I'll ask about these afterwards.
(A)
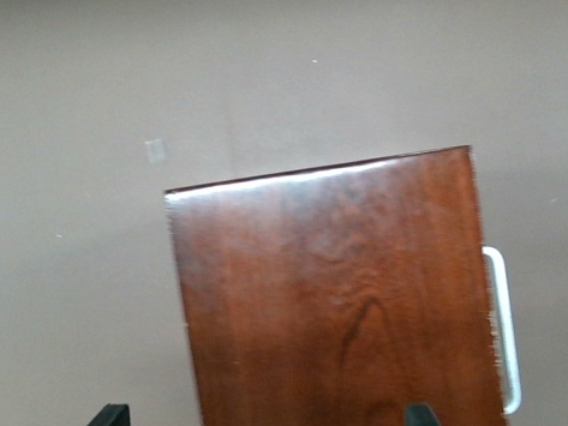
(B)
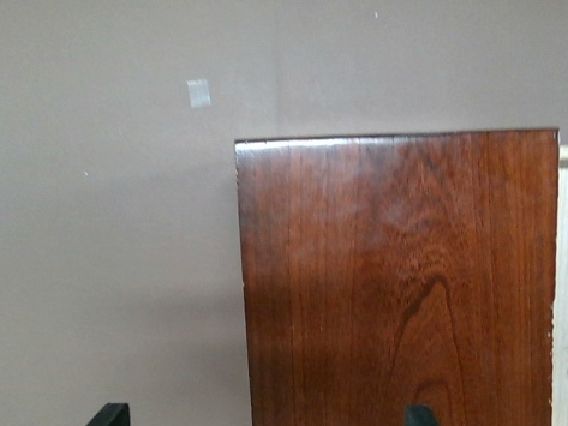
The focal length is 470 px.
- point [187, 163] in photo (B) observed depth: 57cm
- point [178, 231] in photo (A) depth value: 39cm
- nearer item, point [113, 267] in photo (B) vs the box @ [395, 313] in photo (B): the box @ [395, 313] in photo (B)
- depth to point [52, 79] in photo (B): 56cm
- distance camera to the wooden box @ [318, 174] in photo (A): 39cm
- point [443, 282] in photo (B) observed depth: 37cm
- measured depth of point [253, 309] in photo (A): 38cm
